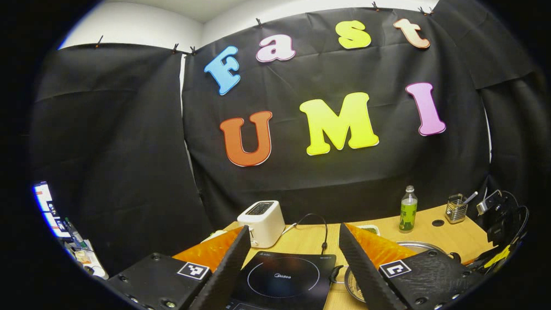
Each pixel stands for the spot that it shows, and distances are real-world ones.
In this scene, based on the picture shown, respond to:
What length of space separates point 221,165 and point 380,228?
83.3 cm

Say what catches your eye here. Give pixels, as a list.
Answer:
- cooktop [279,286]

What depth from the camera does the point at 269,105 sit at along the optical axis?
0.833 meters

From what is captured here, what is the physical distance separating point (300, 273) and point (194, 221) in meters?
0.757

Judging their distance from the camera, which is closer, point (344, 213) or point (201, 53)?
point (344, 213)

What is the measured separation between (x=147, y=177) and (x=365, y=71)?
1211mm

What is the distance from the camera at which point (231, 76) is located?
89.3 cm

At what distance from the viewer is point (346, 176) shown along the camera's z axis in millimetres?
728

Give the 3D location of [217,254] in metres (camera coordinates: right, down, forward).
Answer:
(-0.041, 0.074, 0.096)

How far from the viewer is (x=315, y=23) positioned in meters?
0.706

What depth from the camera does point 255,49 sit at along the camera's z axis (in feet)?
2.756

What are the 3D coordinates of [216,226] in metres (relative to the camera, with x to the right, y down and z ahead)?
(-0.384, 0.511, 0.989)

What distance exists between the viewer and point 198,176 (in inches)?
38.14

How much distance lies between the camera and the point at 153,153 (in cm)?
76.9

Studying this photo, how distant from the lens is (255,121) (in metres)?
0.862

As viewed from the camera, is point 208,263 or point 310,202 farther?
point 310,202

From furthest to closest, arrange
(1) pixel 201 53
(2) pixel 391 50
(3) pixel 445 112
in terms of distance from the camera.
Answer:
(1) pixel 201 53, (2) pixel 391 50, (3) pixel 445 112

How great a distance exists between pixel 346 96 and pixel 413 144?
395 millimetres
